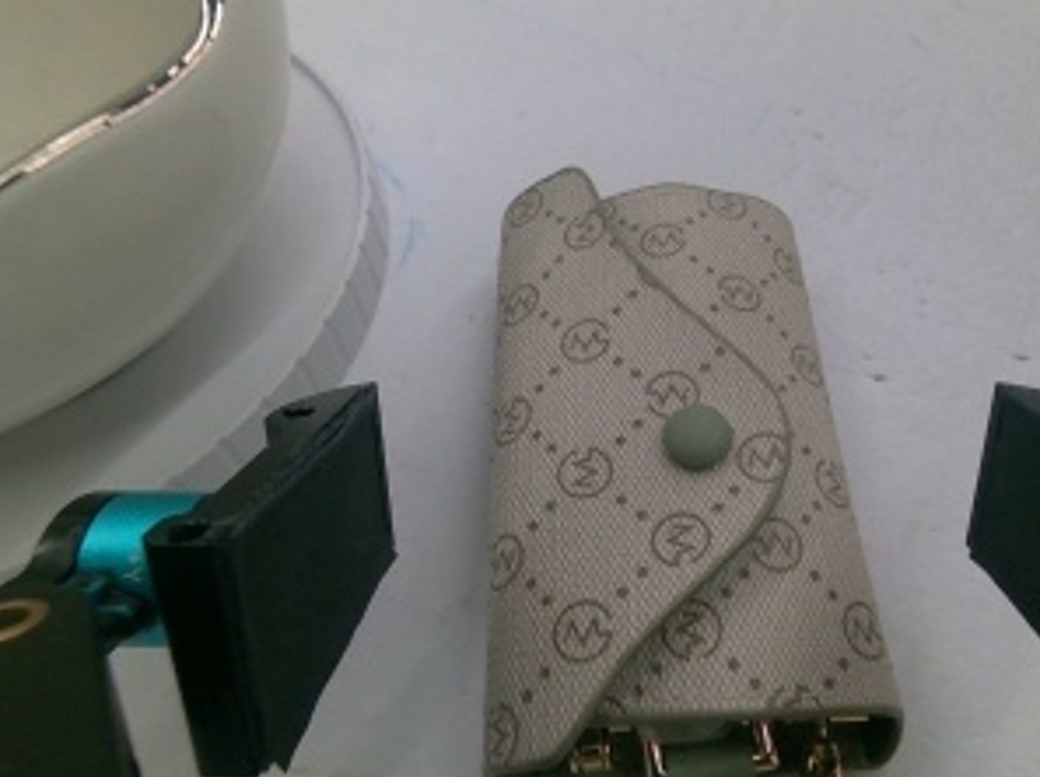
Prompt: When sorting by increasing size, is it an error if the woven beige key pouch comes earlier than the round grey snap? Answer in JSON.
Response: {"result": "yes"}

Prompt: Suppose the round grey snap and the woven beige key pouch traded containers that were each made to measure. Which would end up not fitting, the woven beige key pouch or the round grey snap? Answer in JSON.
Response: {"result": "the woven beige key pouch"}

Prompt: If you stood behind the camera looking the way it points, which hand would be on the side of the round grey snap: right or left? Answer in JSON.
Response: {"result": "right"}

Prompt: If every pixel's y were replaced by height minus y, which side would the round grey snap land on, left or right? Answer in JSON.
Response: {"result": "right"}

